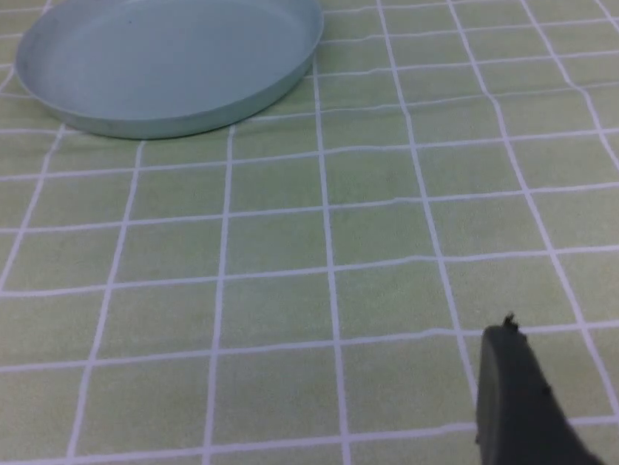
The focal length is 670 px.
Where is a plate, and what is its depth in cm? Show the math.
Location: (166, 52)
Endpoints: (22, 84), (323, 20)
Apparent size = sqrt((323 - 22)^2 + (84 - 20)^2) = 308 px
True size ≈ 18.5 cm
Distance = focal length * true size / apparent size = 670 * 18.5 / 308 = 40.2 cm
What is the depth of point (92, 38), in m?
0.450
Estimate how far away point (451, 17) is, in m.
0.445
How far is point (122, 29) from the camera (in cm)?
45.6
